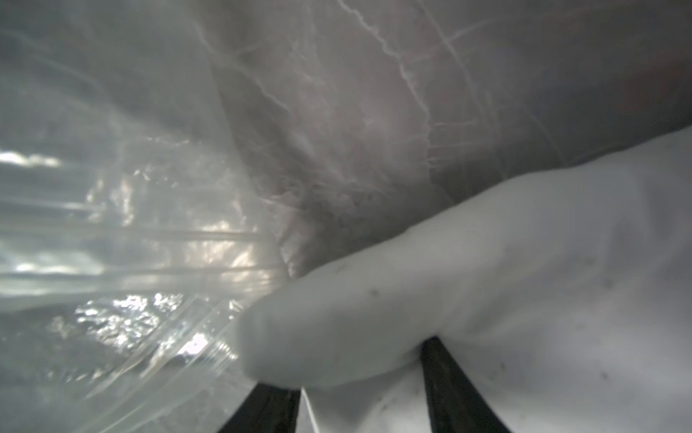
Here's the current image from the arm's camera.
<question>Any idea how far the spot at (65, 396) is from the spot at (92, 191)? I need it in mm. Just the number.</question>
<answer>85</answer>
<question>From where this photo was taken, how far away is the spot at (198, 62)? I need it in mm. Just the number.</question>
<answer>76</answer>
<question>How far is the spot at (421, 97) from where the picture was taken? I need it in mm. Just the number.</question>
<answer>81</answer>
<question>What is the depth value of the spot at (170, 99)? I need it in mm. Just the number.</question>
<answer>78</answer>
